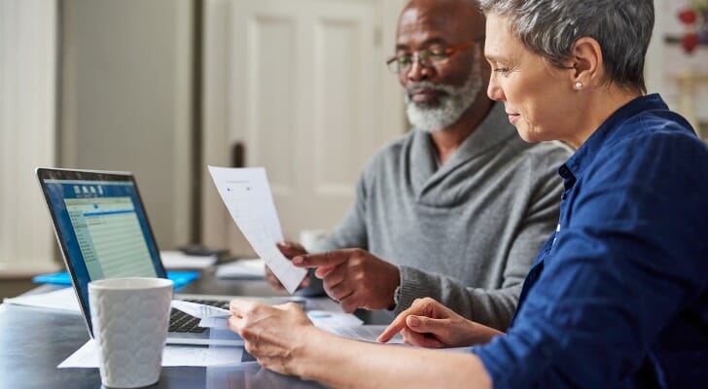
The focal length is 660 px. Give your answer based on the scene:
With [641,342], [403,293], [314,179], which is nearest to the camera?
[641,342]

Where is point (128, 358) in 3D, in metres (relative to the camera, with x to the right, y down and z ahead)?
(-0.24, 0.18, 0.71)

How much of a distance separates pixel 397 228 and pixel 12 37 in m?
1.78

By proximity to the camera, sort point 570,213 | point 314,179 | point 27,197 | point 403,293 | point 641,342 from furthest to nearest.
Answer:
point 314,179, point 27,197, point 403,293, point 570,213, point 641,342

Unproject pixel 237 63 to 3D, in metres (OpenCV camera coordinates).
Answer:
(-0.53, -0.60, 3.04)

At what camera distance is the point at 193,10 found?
3066mm

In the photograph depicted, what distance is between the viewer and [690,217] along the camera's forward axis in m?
0.63

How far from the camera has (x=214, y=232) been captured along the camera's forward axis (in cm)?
303

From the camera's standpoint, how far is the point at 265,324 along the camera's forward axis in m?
0.78

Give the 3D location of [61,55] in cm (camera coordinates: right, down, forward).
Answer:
(-121, -57, 275)

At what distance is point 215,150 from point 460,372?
257 cm

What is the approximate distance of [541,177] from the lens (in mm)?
1422

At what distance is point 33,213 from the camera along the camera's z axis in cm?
254

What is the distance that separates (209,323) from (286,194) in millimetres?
2265

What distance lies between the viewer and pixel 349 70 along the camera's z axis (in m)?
3.13

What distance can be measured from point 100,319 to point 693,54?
324cm

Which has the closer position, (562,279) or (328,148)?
(562,279)

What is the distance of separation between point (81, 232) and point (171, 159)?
6.40 feet

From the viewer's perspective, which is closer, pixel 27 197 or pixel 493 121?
pixel 493 121

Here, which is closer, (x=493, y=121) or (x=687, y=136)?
(x=687, y=136)

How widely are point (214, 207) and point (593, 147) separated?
241cm

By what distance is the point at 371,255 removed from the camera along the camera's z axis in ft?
3.90

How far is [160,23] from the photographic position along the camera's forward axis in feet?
9.53
